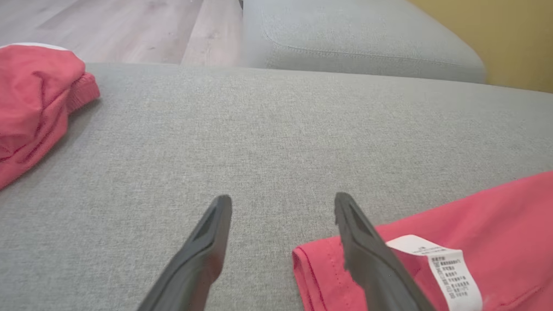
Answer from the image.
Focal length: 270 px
**How much more remote from the camera is the point at x=516, y=158 than the point at x=189, y=182? Answer in cm.**
The depth of the point at x=516, y=158 exceeds that of the point at x=189, y=182 by 5.9 cm.

**What's the range from the camera to the point at x=70, y=298? Answer in cm.**
In camera coordinates, the point at x=70, y=298 has a depth of 13.5 cm.

**Depth comparison between the point at x=542, y=130 and the point at x=53, y=149: which is farther?**
Between the point at x=542, y=130 and the point at x=53, y=149, the greater distance from the camera belongs to the point at x=542, y=130.

**What depth would a depth sensor at the camera report for the point at x=54, y=101? Answer in cm.**
The estimated depth of the point at x=54, y=101 from the camera is 20.9 cm.

**What's the depth to the point at x=145, y=54? Answer in cm.**
The point at x=145, y=54 appears at a camera distance of 120.5 cm.

**Estimate the true distance between the point at x=145, y=54 and the point at x=189, y=182. Answer in cm.**
Between the point at x=145, y=54 and the point at x=189, y=182, the distance is 122.0 cm.

